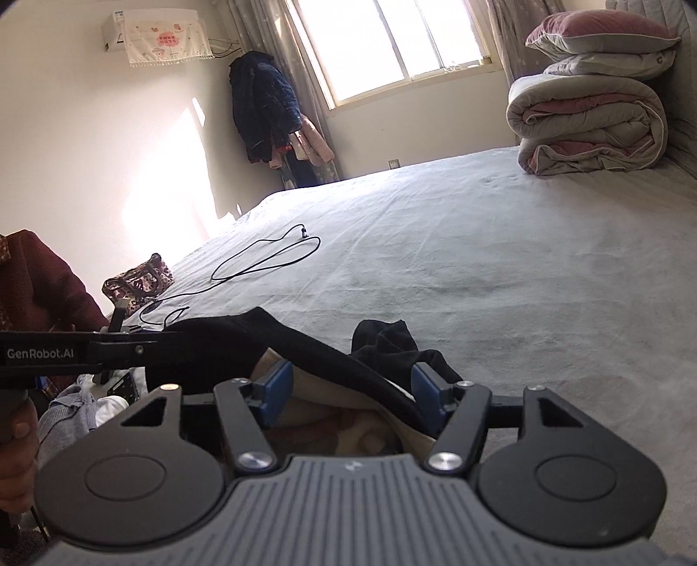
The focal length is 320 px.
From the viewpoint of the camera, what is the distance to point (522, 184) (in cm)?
72.2

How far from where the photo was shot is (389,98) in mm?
2169

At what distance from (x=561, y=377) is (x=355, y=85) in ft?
8.866

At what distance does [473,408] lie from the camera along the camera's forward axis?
3.07 inches

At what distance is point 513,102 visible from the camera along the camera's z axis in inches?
26.92

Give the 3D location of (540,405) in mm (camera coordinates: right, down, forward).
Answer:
(54, 33, 77)

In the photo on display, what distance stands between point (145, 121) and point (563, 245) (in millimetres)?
2341

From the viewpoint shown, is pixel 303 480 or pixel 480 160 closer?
pixel 303 480

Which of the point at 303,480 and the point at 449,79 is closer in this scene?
the point at 303,480

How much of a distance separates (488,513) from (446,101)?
2517 mm

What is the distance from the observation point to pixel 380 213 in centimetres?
87.8

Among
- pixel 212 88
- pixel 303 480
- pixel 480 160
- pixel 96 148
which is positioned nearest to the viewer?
pixel 303 480

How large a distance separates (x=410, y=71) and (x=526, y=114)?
1.857 m

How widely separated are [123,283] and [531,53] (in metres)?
2.568

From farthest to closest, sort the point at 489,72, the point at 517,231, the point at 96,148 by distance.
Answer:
the point at 489,72
the point at 96,148
the point at 517,231

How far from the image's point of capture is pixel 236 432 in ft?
0.218

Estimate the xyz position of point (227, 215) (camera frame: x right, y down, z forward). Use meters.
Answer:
(-0.943, -0.563, 2.315)

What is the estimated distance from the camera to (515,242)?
1.617 ft

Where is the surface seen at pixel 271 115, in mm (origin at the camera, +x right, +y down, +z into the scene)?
(-597, -1318, 2157)

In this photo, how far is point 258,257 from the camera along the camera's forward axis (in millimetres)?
934

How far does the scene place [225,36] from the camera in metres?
2.080

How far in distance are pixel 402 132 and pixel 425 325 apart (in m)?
2.287

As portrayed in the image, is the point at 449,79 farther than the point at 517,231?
Yes
